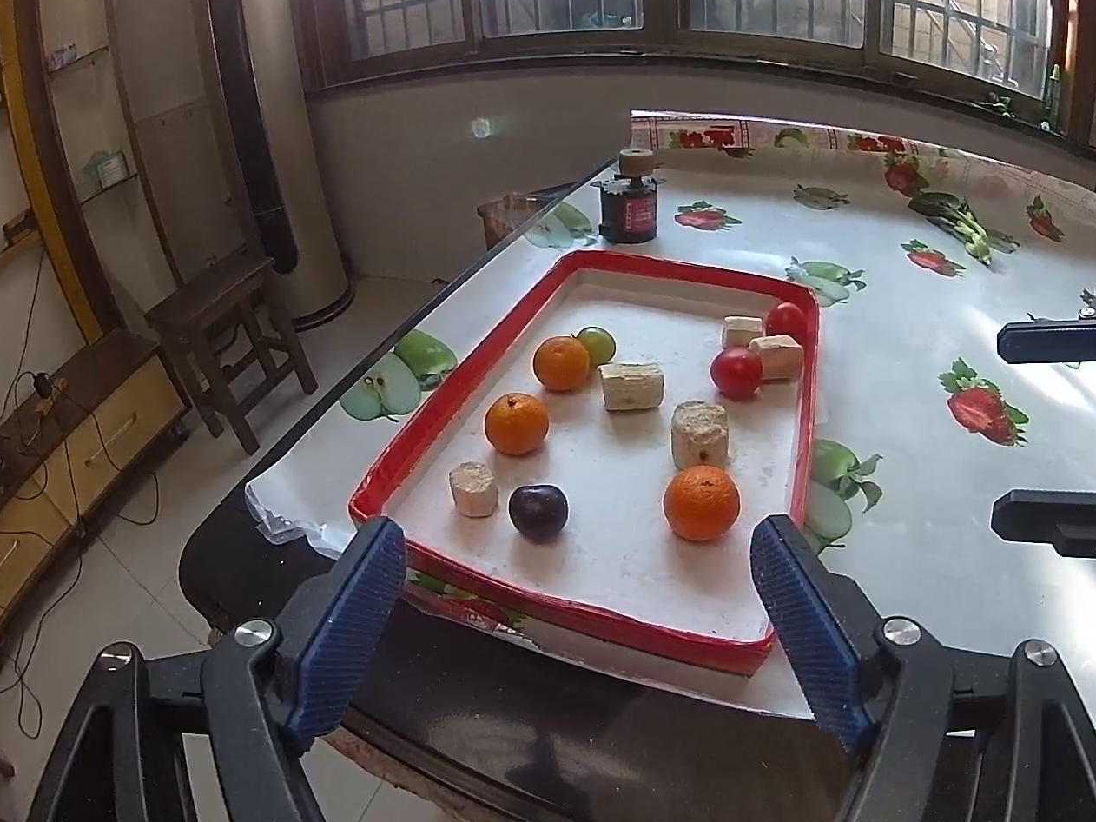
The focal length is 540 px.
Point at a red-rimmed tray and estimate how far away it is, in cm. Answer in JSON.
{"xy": [620, 579], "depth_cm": 23.5}
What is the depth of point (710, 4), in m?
1.335
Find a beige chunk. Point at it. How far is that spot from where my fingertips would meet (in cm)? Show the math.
Where the fingertips would meet: at (575, 518), depth ≈ 13.1 cm
Beige chunk: at (697, 422), depth ≈ 27.7 cm
Ahead = object depth - fingertip depth = 27.7 - 13.1 = 14.6 cm
Right of the fingertips ≈ 6.4 cm
Down from the fingertips ≈ -1.2 cm
Straight-line distance = sqrt(ahead^2 + right^2 + down^2) = sqrt(14.6^2 + 6.4^2 + (-1.2)^2) = 16.0 cm
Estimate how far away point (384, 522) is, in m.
0.108
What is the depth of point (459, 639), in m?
0.208
